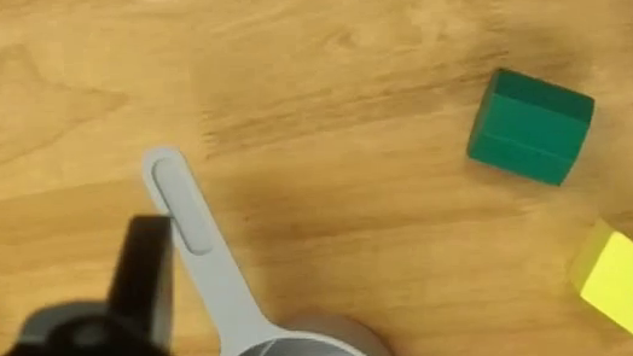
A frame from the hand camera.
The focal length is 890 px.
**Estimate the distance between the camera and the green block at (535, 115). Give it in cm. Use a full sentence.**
The camera is separated from the green block at (535, 115) by 33.2 cm.

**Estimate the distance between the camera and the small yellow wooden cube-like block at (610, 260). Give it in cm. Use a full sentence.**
The camera is separated from the small yellow wooden cube-like block at (610, 260) by 33.4 cm.

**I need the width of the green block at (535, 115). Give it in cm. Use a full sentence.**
To fit around the green block at (535, 115), the fingers should spread 4.0 cm.

